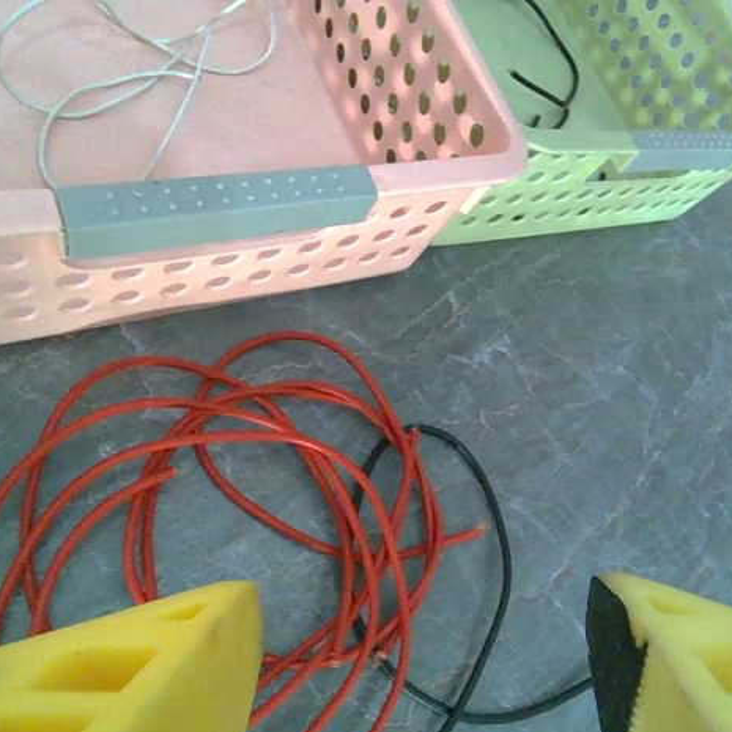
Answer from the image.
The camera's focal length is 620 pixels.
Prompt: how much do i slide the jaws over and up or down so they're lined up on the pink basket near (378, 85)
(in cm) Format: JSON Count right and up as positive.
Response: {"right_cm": -2.0, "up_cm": 7.0}

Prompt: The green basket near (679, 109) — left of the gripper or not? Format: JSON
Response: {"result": false}

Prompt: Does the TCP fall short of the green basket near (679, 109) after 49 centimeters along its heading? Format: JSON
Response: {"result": false}

